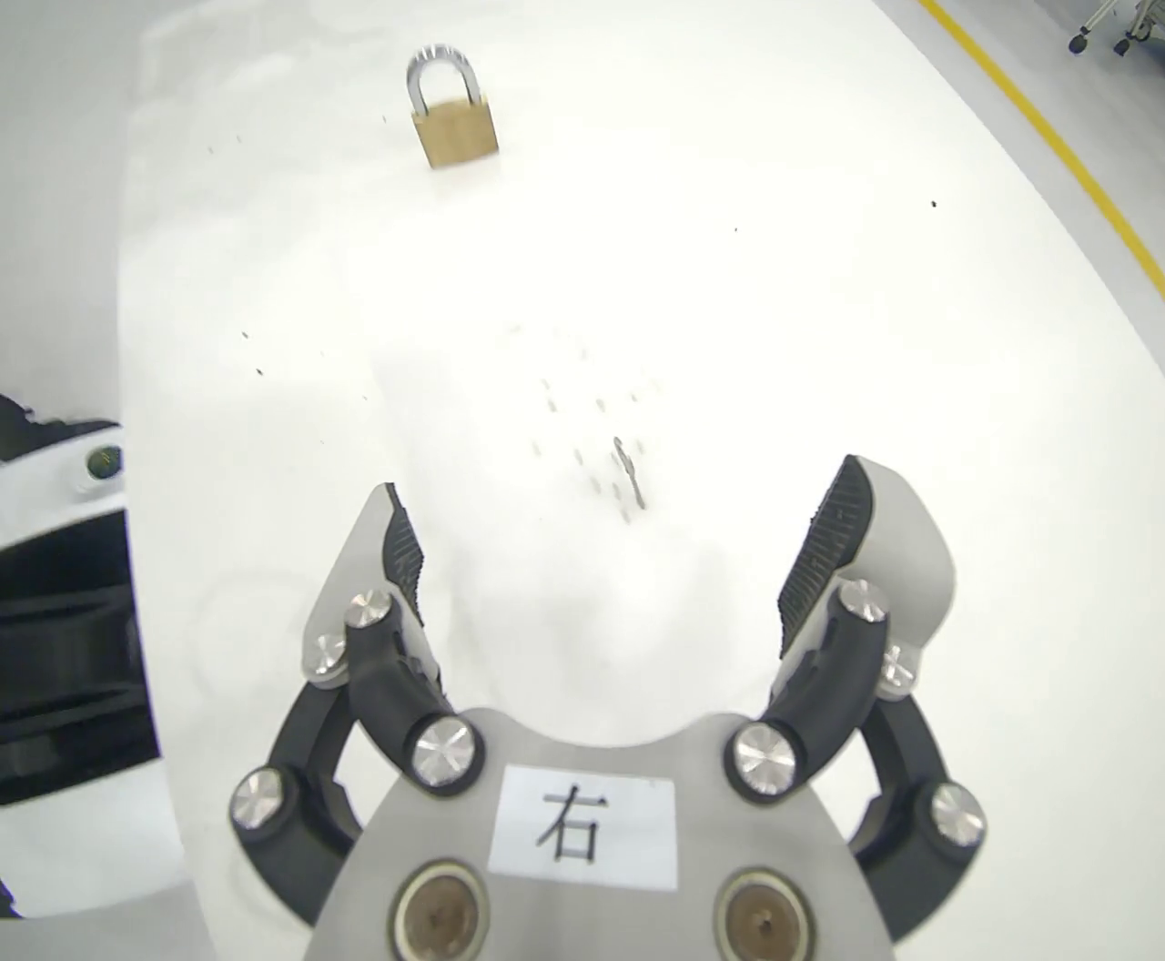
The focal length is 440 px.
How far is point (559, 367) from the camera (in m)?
0.23
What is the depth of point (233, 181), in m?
0.28
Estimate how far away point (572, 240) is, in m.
0.26
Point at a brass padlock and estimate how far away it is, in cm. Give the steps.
Position in the image: (455, 131)
Opposite edges: (414, 112), (482, 95)
Size in pixels = sqrt((482 - 414)^2 + (112 - 95)^2) = 70 px
True size ≈ 4.1 cm
Depth = focal length * true size / size in pixels = 440 * 4.1 / 70 = 25.8 cm
